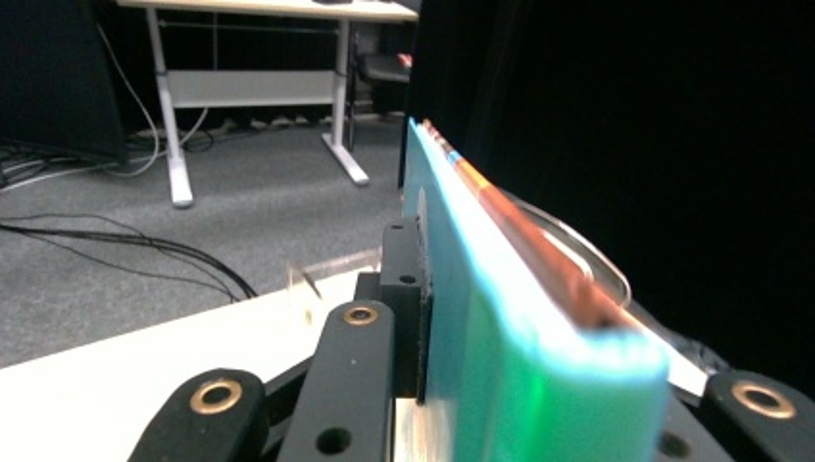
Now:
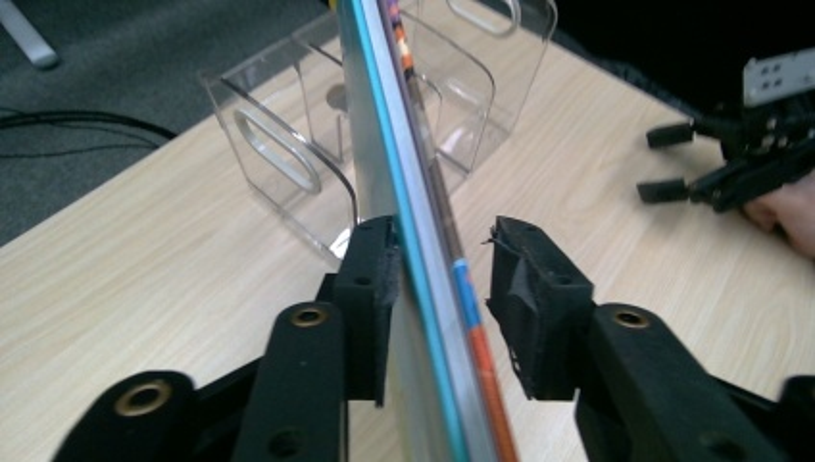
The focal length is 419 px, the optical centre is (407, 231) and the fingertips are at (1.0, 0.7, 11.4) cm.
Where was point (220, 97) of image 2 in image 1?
[296, 284]
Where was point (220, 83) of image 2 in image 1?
[301, 275]
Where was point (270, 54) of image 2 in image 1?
[354, 261]
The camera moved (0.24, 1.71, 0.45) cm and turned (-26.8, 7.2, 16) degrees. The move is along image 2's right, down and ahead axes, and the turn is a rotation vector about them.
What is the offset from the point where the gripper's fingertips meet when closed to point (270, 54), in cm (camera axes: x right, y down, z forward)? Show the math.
In image 1: (354, 261)
Lens distortion: small
With the camera's turn undone = (354, 261) rotated by (26.8, -7.2, -16) degrees = (275, 80)
Disparity in y = 80 − 54 = 26 px
Pixels from centre = 80 − 231 = -151 px
Depth = (focal length × move down − pixels from centre × move ahead) ÷ disparity = (419 × 1.71 − (-151) × 0.45) ÷ 26 = (716.49 − (-67.95)) ÷ 26 = 784.44 ÷ 26 = 30.2 cm
Right of the camera = (x − centre x) × depth ÷ focal length = (270 − 407) × 30.2 ÷ 419 = -9.9 cm
Down from the camera = (y − centre y) × depth ÷ focal length = (54 − 231) × 30.2 ÷ 419 = -12.8 cm
Offset = (right, down, depth) − fingertips = (-9.9, -12.8, 30.2) − (1.0, 0.7, 11.4) = (-10.9, -13.5, 18.8) cm
Between the fingers? no
